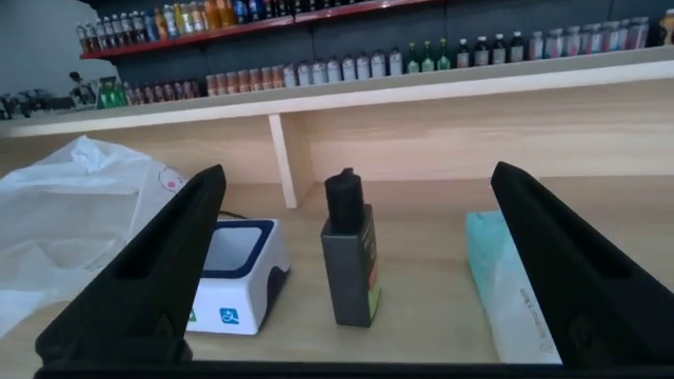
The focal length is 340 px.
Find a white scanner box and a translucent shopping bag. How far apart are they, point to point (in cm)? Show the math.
White scanner box: pixel (236, 276), depth ≈ 32.6 cm
Translucent shopping bag: pixel (73, 220), depth ≈ 54.9 cm
Difference across the image ≈ 33.1 cm
Depth difference = 54.9 - 32.6 = 22.3 cm
Straight-line distance = √(difference across the image² + depth difference²) = √(33.1² + 22.3²) = 39.9 cm
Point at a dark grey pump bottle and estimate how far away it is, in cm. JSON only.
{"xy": [350, 253], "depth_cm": 29.3}
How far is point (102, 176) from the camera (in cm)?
54.3
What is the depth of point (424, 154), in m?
0.555
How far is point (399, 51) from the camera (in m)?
1.982
